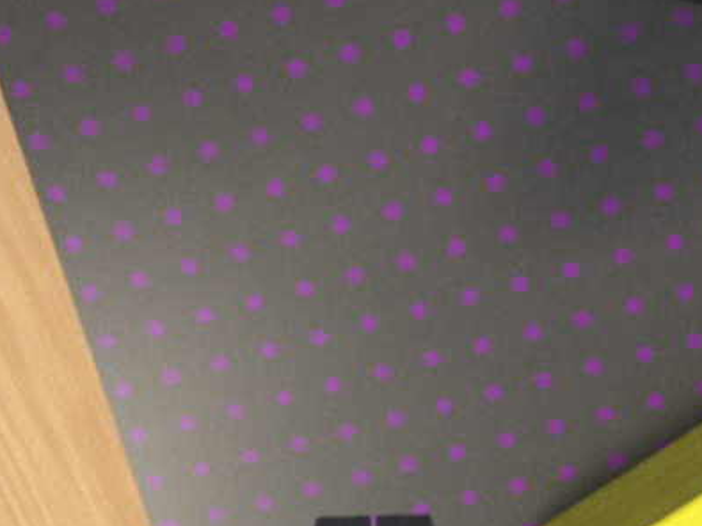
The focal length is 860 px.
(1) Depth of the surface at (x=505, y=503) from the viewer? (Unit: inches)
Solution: Approximately 9.5 in
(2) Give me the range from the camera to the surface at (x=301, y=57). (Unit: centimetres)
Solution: Approximately 21.8 cm
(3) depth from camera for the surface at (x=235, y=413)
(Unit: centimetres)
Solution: Approximately 23.6 cm
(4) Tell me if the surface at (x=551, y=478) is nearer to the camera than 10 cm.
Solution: No
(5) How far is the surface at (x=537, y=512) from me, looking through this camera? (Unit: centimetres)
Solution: Approximately 24.1 cm
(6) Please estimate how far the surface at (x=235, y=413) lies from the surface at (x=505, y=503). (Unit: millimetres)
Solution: Approximately 79 mm
